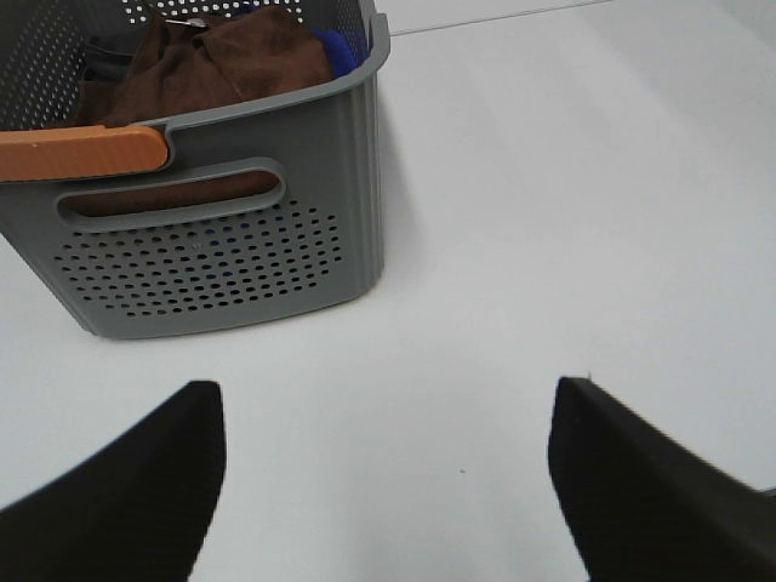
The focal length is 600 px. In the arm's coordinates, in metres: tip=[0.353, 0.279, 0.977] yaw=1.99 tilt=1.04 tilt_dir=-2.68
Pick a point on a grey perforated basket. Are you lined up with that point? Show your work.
Grey perforated basket: pixel (232, 260)
Where the gripper would land, going straight down: below the image
Error right in the image ≈ -0.104 m
Error up in the image ≈ 0.185 m
Image right, in the arm's axes = (cos(yaw), sin(yaw)) = (cos(1.99), sin(1.99)) = (-0.407, 0.913)
Image up, in the arm's axes = (-sin(yaw), cos(yaw)) = (-0.913, -0.407)
Move = error right × image right + error up × image up = -0.104 × (-0.407, 0.913) + 0.185 × (-0.913, -0.407) = (-0.127, -0.170) m
New position = tip + move = (0.353, 0.279) + (-0.127, -0.170) = (0.226, 0.109) m
Length of the move = √((-0.127)² + (-0.170)²) = 0.212 m
Lined up (within 0.02 m)? 0.212 ≥ 0.02, so no
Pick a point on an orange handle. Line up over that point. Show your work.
Orange handle: pixel (80, 152)
Where the gripper would land, going straight down: below the image
Error right in the image ≈ -0.147 m
Error up in the image ≈ 0.168 m
Image right, in the arm's axes = (cos(yaw), sin(yaw)) = (cos(1.99), sin(1.99)) = (-0.407, 0.913)
Image up, in the arm's axes = (-sin(yaw), cos(yaw)) = (-0.913, -0.407)
Move = error right × image right + error up × image up = -0.147 × (-0.407, 0.913) + 0.168 × (-0.913, -0.407) = (-0.094, -0.203) m
New position = tip + move = (0.353, 0.279) + (-0.094, -0.203) = (0.259, 0.076) m
Length of the move = √((-0.094)² + (-0.203)²) = 0.224 m
Lined up before the move (within 0.02 m)? 0.224 ≥ 0.02, so no
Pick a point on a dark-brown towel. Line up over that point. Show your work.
Dark-brown towel: pixel (206, 68)
Where the gripper would land, going straight down: below the image
Error right in the image ≈ -0.140 m
Error up in the image ≈ 0.347 m
Image right, in the arm's axes = (cos(yaw), sin(yaw)) = (cos(1.99), sin(1.99)) = (-0.407, 0.913)
Image up, in the arm's axes = (-sin(yaw), cos(yaw)) = (-0.913, -0.407)
Move = error right × image right + error up × image up = -0.140 × (-0.407, 0.913) + 0.347 × (-0.913, -0.407) = (-0.260, -0.269) m
New position = tip + move = (0.353, 0.279) + (-0.260, -0.269) = (0.093, 0.010) m
Length of the move = √((-0.260)² + (-0.269)²) = 0.374 m
Lined up before the move (within 0.02 m)? 0.374 ≥ 0.02, so no
